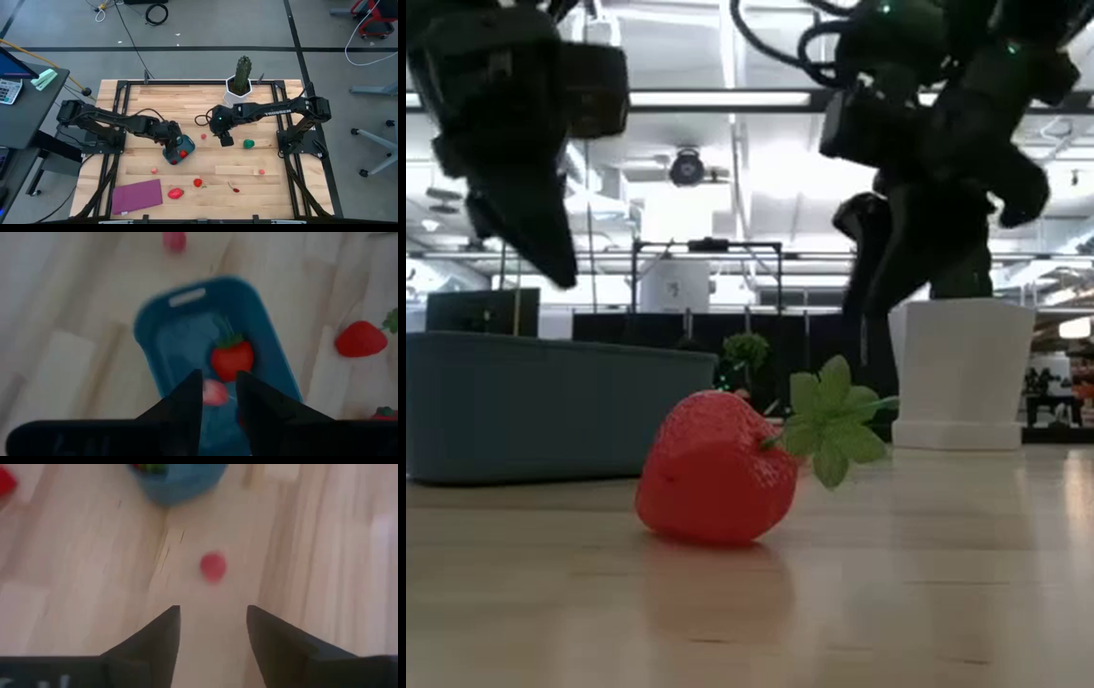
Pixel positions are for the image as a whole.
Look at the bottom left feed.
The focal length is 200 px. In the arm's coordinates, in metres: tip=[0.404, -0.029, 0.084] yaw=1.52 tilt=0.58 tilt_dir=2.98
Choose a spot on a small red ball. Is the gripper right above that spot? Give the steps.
Small red ball: pixel (213, 566)
Going straight down, the gripper lands at: (201, 616)
Error right in the picture ≈ 0.010 m
Error up in the picture ≈ 0.046 m
Picture right, in the arm's axes = (cos(yaw), sin(yaw)) = (cos(1.52), sin(1.52)) = (0.051, 0.999)
Picture up, in the arm's axes = (-sin(yaw), cos(yaw)) = (-0.999, 0.051)
Move = error right × picture right + error up × picture up = 0.010 × (0.051, 0.999) + 0.046 × (-0.999, 0.051) = (-0.045, 0.012) m
Goal = tip + move = (0.404, -0.029) + (-0.045, 0.012) = (0.359, -0.017) m
Length of the move = √((-0.045)² + 0.012²) = 0.047 m
Lined up (within 0.02 m)? 0.047 ≥ 0.02, so no
